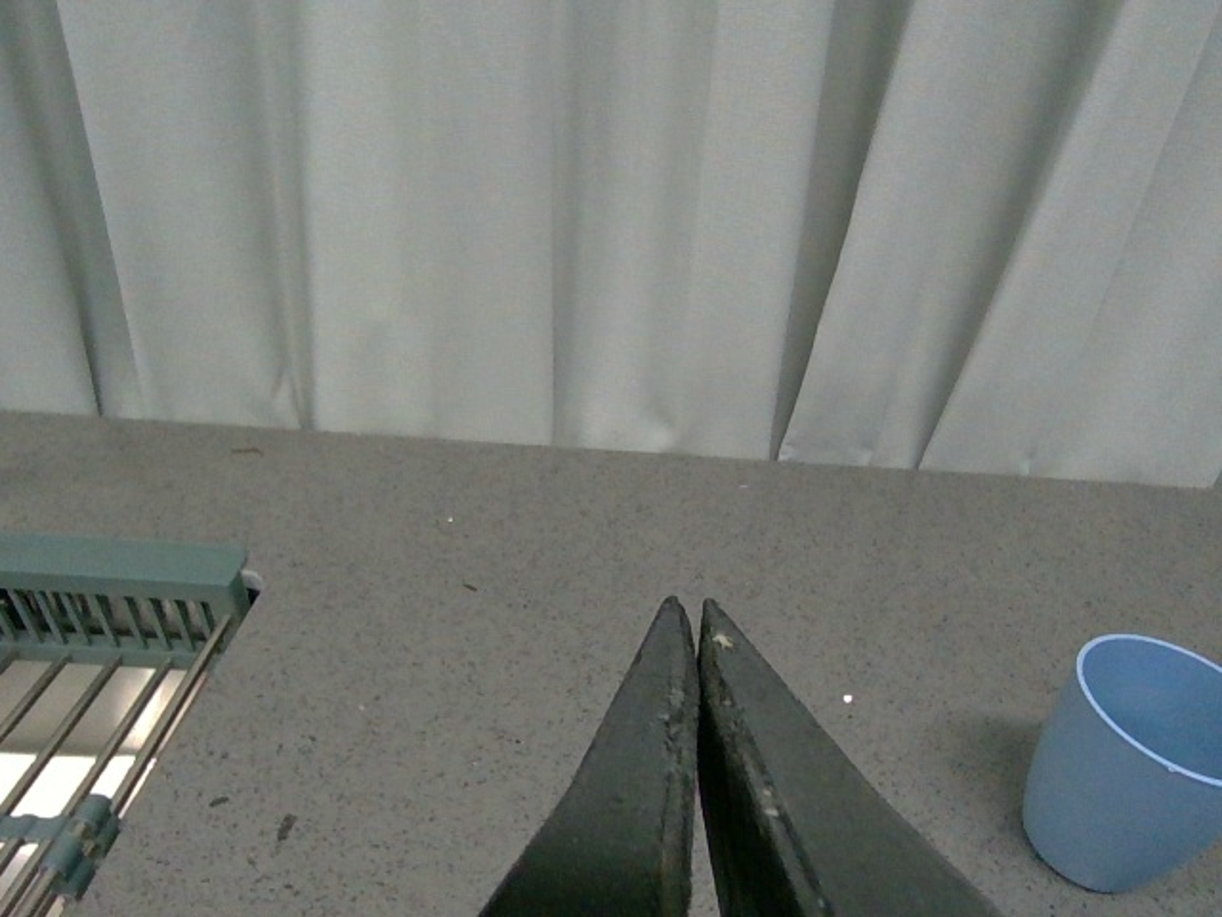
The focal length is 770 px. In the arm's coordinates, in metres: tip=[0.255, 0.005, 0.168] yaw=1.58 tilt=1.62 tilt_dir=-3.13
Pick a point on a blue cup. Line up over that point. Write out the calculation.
Blue cup: at (1121, 807)
Where the gripper would land: below the picture
Error right in the picture ≈ 0.212 m
Error up in the picture ≈ 0.134 m
Picture right, in the arm's axes = (cos(yaw), sin(yaw)) = (cos(1.58), sin(1.58)) = (-0.009, 1.000)
Picture up, in the arm's axes = (-sin(yaw), cos(yaw)) = (-1.000, -0.009)
Move = error right × picture right + error up × picture up = 0.212 × (-0.009, 1.000) + 0.134 × (-1.000, -0.009) = (-0.136, 0.211) m
New position = tip + move = (0.255, 0.005) + (-0.136, 0.211) = (0.119, 0.216) m
Length of the move = √((-0.136)² + 0.211²) = 0.251 m
Lined up before moving (within 0.02 m)? 0.251 ≥ 0.02, so no
